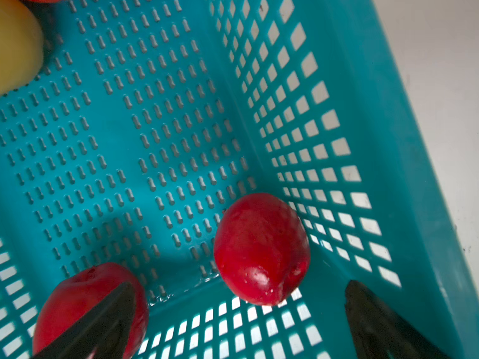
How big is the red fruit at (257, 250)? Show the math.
Real size ≈ 5.5 cm
Edges: (225, 283), (296, 214)
Apparent size = sqrt((296 - 225)^2 + (283 - 214)^2) = 99 px
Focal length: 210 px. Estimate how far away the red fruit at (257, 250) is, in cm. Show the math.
Distance from the camera = focal length * real size / apparent size = 210 * 5.5 / 99 = 11.7 cm
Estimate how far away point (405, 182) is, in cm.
6.4
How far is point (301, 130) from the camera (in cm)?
10.3
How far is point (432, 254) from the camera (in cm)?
6.5
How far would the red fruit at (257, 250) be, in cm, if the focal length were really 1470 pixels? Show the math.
Distance from the camera = focal length * real size / apparent size = 1470 * 5.5 / 99 = 81.7 cm
